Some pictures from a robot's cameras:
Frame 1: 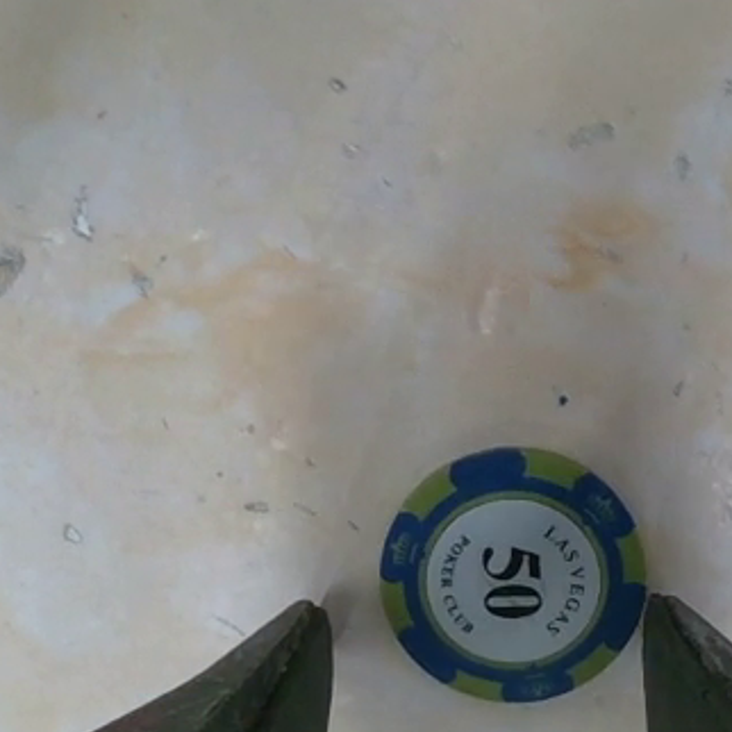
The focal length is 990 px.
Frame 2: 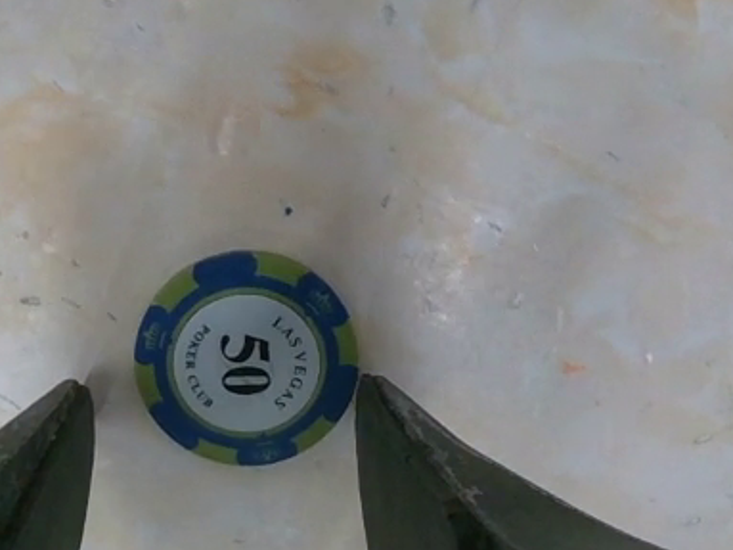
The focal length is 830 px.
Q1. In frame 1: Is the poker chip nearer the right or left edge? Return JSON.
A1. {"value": "right"}

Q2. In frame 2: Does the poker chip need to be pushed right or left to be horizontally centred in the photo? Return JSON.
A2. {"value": "right"}

